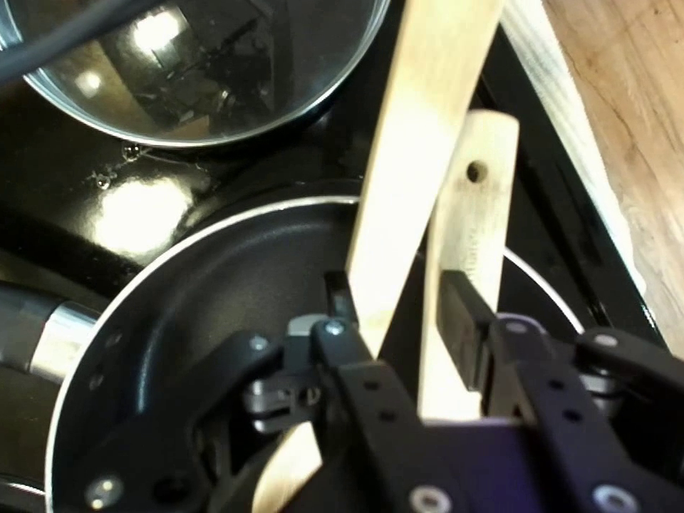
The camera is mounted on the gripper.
How far is the point at (415, 457) from where the picture was taken? Say it as you would aloud.
eight centimetres
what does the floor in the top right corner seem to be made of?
wood or wood-look boards
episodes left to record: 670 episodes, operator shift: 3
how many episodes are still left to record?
there are 670 episodes left to record.
Could you check which is nearer to the camera, the point at (328, 137) or the shorter wooden spoon at (474, 213)?
the shorter wooden spoon at (474, 213)
What's the camera depth reading for the point at (387, 295)? Say it as you would aloud.
seventeen centimetres
So how far away from us is the open black pot at (187, 299) in this picture? Say it as you would aloud.
twenty-six centimetres
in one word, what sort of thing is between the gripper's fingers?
utensil
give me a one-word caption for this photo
cooking
